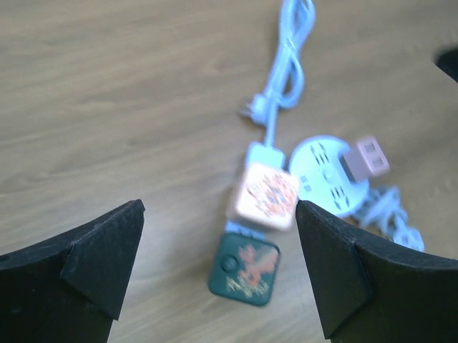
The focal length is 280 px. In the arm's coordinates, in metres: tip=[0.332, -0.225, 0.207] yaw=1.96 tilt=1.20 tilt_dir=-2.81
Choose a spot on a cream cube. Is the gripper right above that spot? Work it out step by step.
Cream cube: at (265, 198)
Spot straight below the gripper: (201, 238)
Offset right in the picture ≈ 0.056 m
Offset up in the picture ≈ 0.031 m
Picture right, in the arm's axes = (cos(yaw), sin(yaw)) = (cos(1.96), sin(1.96)) = (-0.379, 0.925)
Picture up, in the arm's axes = (-sin(yaw), cos(yaw)) = (-0.925, -0.379)
Move = offset right × picture right + offset up × picture up = 0.056 × (-0.379, 0.925) + 0.031 × (-0.925, -0.379) = (-0.050, 0.040) m
Target = tip + move = (0.332, -0.225) + (-0.050, 0.040) = (0.282, -0.185) m
Distance to move = √((-0.050)² + 0.040²) = 0.064 m
Lined up (within 0.02 m)? 0.064 ≥ 0.02, so no
